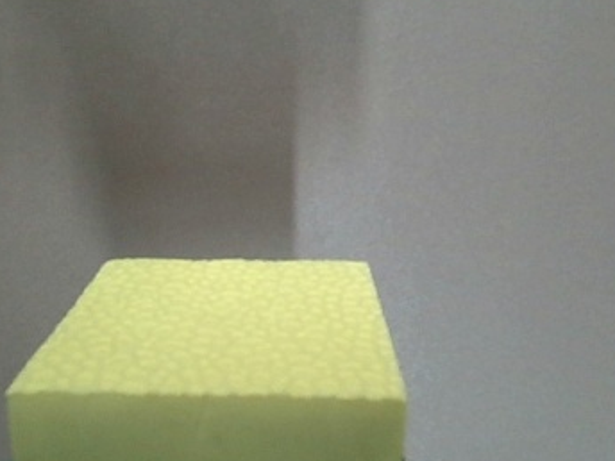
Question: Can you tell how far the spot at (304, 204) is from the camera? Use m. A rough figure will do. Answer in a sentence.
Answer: I'd estimate 0.23 m.

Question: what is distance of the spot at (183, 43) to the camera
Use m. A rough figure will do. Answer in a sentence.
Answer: It's roughly 0.21 m from the lens.

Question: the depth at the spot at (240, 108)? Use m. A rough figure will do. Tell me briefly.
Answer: 0.22 m, roughly.

